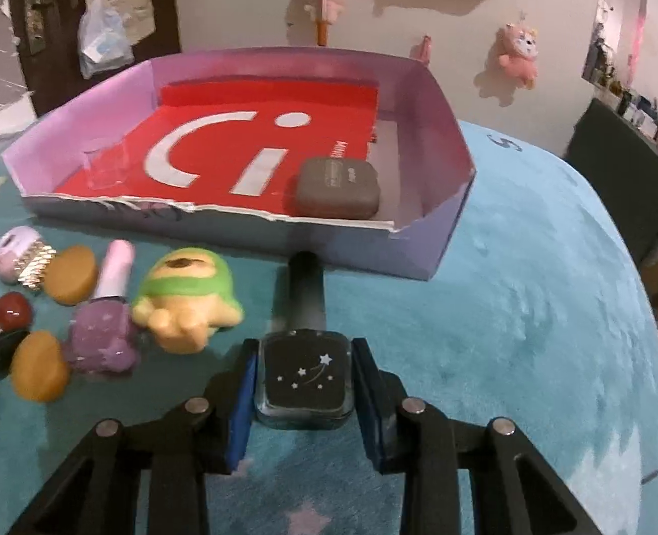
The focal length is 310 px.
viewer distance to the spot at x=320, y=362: 10.6 cm
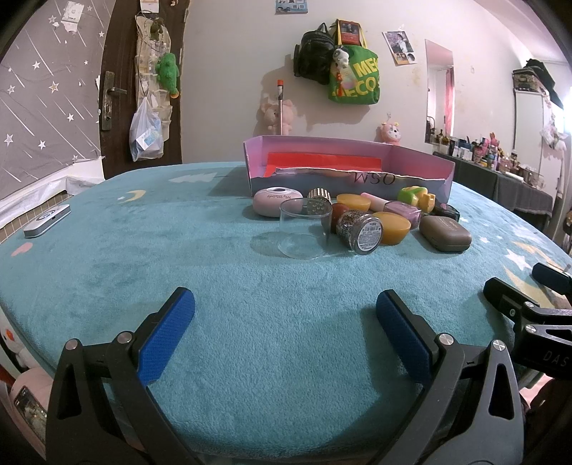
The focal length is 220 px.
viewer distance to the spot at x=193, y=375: 7.1 cm
